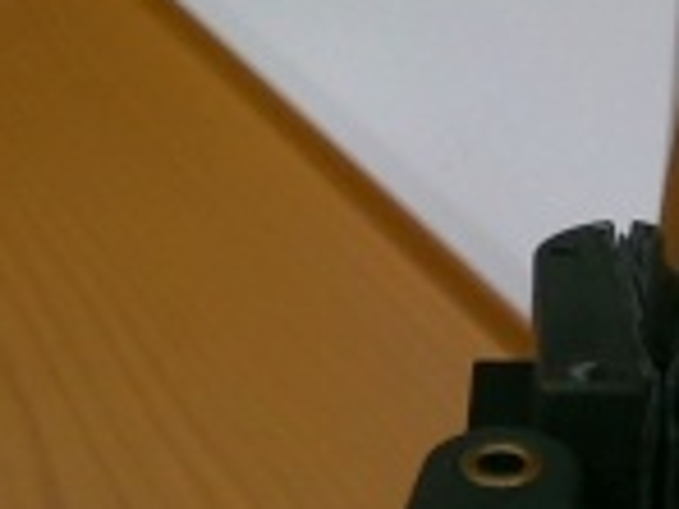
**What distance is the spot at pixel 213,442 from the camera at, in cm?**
about 27.5 centimetres

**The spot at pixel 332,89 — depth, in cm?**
about 36.4 centimetres

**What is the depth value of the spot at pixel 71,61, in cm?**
about 38.5 centimetres

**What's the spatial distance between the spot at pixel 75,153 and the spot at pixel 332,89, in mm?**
about 89 millimetres

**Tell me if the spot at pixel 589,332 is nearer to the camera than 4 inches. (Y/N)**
Y

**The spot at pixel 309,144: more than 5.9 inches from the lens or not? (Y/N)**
Y

